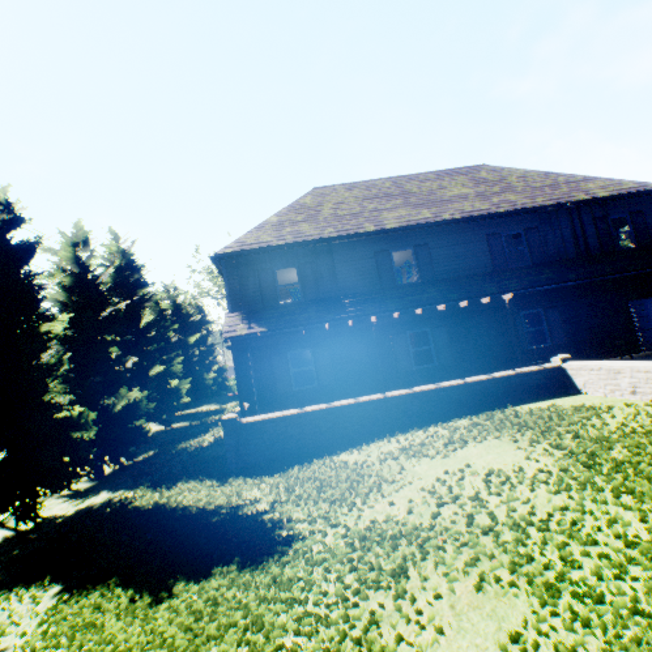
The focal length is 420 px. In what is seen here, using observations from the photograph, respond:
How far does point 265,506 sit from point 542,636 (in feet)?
20.4

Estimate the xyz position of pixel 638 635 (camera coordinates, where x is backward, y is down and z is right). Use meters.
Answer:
(-3.47, 2.33, 2.35)

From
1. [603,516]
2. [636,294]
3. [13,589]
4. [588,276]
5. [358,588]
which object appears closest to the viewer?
[358,588]

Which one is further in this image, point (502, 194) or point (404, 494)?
point (502, 194)

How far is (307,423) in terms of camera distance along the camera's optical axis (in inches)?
471

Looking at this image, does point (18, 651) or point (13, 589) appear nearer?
point (18, 651)

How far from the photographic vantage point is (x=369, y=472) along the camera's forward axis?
9060 millimetres

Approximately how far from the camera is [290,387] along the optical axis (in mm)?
16939

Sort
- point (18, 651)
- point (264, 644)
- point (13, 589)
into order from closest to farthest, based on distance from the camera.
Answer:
point (264, 644) < point (18, 651) < point (13, 589)

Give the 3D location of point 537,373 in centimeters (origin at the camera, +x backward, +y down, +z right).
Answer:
(-1281, 134, 619)

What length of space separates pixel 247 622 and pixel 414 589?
1.91 metres

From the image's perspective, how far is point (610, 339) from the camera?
61.1 feet

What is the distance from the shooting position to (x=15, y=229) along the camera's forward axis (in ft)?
42.4

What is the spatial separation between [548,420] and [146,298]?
69.0ft

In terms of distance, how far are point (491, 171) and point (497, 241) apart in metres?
6.80

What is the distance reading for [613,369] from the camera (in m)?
11.0

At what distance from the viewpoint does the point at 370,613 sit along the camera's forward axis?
4547 millimetres

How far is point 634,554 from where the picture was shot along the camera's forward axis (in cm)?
443

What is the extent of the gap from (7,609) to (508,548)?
891cm

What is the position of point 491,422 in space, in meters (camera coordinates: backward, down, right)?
(-10.59, 2.31, 4.00)

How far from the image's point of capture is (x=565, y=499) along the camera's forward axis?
6067 millimetres

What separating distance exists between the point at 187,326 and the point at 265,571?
30.0 metres
